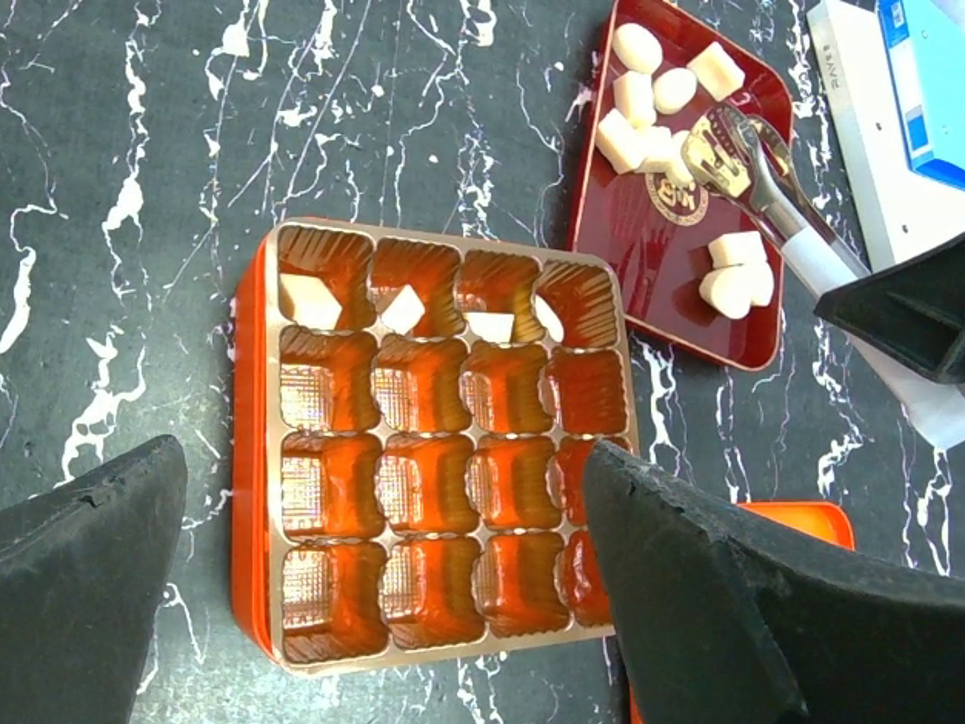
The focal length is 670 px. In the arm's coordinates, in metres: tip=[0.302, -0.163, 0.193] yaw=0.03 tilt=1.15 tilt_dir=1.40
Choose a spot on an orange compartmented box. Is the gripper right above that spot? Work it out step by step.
Orange compartmented box: pixel (416, 438)
Spot straight below the gripper: (268, 485)
Error right in the picture ≈ 0.071 m
Error up in the picture ≈ 0.024 m
Picture right, in the arm's axes = (cos(yaw), sin(yaw)) = (cos(0.03), sin(0.03)) = (1.000, 0.030)
Picture up, in the arm's axes = (-sin(yaw), cos(yaw)) = (-0.030, 1.000)
Move = error right · picture right + error up · picture up = 0.071 · (1.000, 0.030) + 0.024 · (-0.030, 1.000) = (0.070, 0.026) m
Target = tip + move = (0.302, -0.163) + (0.070, 0.026) = (0.372, -0.137) m
Distance to move = √(0.070² + 0.026²) = 0.075 m
Lined up (within 0.02 m)? 0.075 ≥ 0.02, so no
